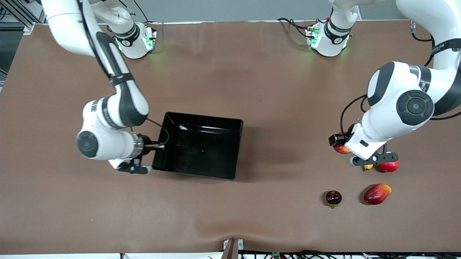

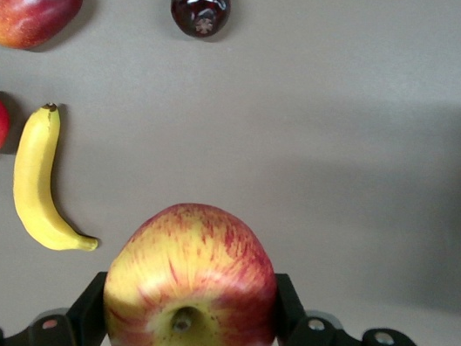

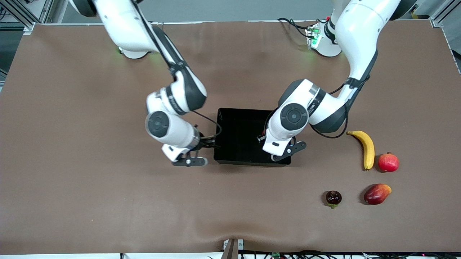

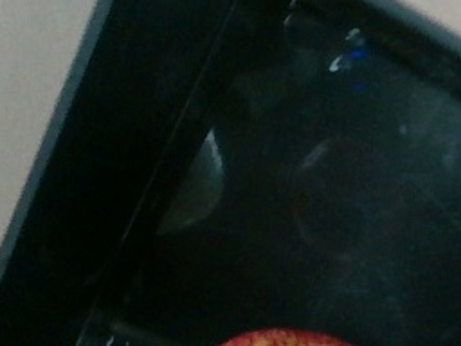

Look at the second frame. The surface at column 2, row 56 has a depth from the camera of 392 mm.
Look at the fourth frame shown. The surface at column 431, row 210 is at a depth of 267 mm.
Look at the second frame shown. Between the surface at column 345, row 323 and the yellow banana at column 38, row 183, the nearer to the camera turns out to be the yellow banana at column 38, row 183.
